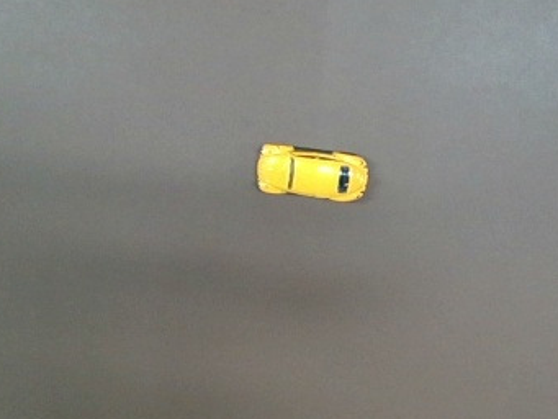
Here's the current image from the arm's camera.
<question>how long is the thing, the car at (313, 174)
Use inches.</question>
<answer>approx. 4.2 inches</answer>
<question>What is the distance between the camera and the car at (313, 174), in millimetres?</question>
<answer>approx. 578 millimetres</answer>
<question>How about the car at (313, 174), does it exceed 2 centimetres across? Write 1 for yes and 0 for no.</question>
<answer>1</answer>
